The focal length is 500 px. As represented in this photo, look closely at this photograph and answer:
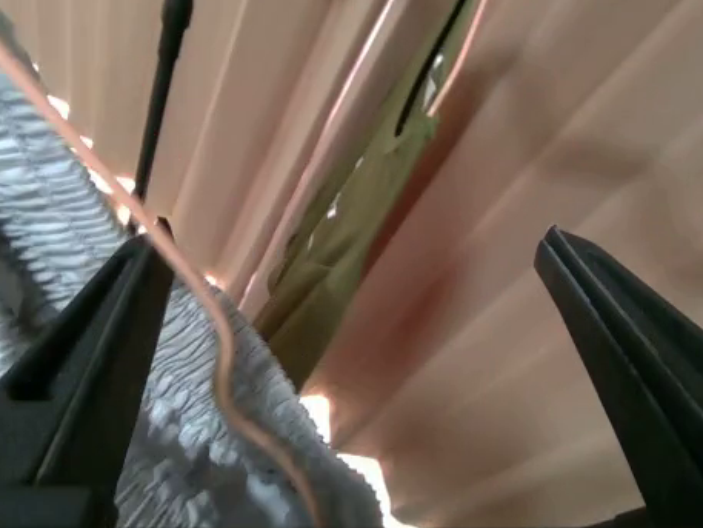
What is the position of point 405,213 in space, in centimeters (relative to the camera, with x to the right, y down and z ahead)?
(7.8, -7.4, 74.2)

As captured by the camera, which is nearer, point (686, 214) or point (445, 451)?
point (686, 214)

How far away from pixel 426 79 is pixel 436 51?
0.109ft

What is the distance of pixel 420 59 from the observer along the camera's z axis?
615 mm

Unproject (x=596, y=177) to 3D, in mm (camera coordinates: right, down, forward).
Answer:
(269, -95, 568)

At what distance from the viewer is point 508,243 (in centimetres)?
66.8

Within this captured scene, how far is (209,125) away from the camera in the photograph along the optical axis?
882 millimetres

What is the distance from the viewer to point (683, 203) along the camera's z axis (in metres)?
0.532

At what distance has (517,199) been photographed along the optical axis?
0.631m

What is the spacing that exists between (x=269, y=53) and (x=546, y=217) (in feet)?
1.478

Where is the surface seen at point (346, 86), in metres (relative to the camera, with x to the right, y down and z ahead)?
(-0.007, -0.245, 0.701)

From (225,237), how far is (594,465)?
2.538 feet

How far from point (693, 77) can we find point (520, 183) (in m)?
0.195

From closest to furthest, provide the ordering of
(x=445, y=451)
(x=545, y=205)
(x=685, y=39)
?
(x=685, y=39) < (x=545, y=205) < (x=445, y=451)

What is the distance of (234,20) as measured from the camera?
0.736 meters

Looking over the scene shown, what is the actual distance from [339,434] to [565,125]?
82.2 centimetres

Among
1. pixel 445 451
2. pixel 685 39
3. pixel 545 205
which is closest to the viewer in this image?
pixel 685 39

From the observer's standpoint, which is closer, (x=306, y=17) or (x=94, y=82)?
(x=306, y=17)

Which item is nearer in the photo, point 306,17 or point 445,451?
point 306,17

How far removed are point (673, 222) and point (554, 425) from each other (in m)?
0.358

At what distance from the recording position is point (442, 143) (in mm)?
654

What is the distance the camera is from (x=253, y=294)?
1.086 meters

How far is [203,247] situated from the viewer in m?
1.111
